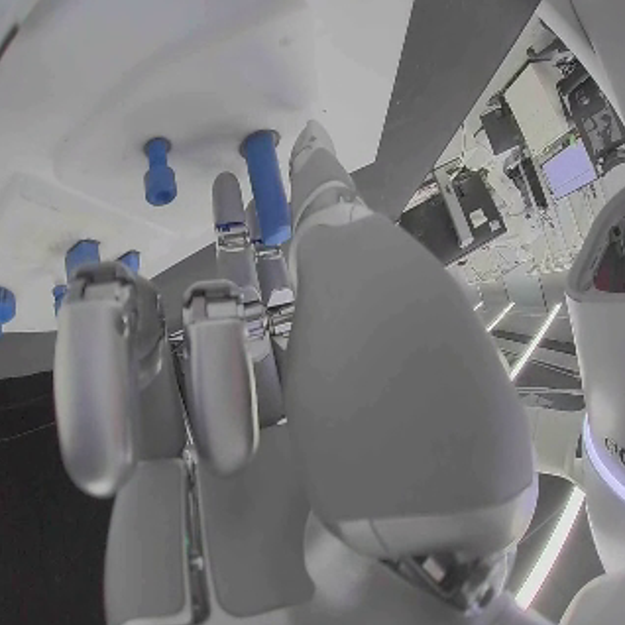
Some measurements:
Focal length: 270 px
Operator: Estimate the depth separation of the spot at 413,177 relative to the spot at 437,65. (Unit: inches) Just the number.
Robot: 8.0
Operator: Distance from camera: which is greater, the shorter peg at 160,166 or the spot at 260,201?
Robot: spot at 260,201
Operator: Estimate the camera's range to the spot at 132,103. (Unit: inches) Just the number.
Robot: 2.7
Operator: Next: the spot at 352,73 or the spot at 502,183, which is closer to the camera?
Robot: spot at 352,73
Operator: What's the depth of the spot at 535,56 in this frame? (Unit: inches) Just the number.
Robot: 41.6
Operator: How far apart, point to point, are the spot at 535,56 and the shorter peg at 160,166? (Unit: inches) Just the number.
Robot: 91.9
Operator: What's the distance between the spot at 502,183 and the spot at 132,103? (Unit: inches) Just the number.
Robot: 123.3
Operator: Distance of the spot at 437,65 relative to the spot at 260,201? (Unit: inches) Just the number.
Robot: 5.2
